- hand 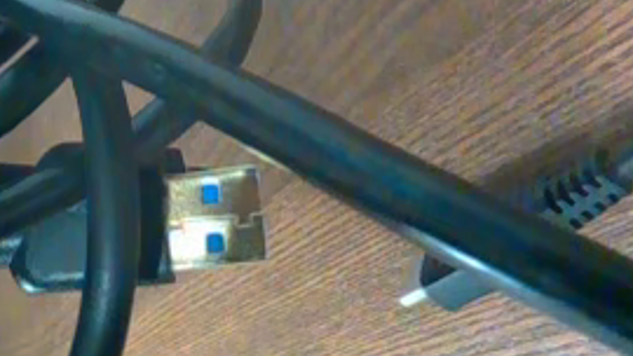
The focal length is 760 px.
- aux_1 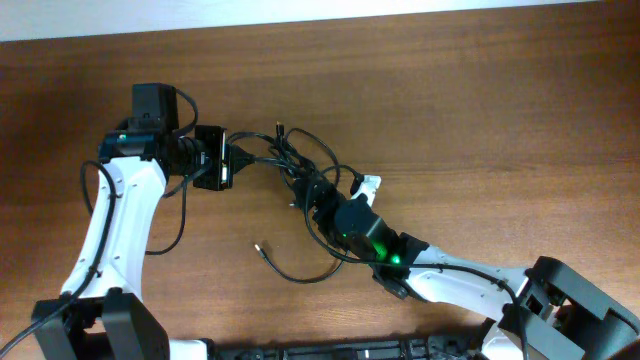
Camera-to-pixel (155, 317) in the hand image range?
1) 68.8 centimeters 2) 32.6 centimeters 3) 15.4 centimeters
2) 32.6 centimeters

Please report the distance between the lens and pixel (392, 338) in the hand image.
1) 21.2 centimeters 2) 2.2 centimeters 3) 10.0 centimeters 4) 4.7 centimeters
1) 21.2 centimeters

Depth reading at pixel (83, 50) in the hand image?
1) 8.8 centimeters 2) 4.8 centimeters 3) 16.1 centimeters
1) 8.8 centimeters

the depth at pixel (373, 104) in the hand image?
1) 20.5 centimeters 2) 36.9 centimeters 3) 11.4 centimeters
1) 20.5 centimeters

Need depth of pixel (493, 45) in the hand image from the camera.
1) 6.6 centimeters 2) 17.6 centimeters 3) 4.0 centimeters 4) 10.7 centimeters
2) 17.6 centimeters

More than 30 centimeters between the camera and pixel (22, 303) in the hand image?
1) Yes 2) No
1) Yes

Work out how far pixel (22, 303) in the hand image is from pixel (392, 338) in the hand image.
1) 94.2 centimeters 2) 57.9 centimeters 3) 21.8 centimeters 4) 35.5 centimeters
4) 35.5 centimeters

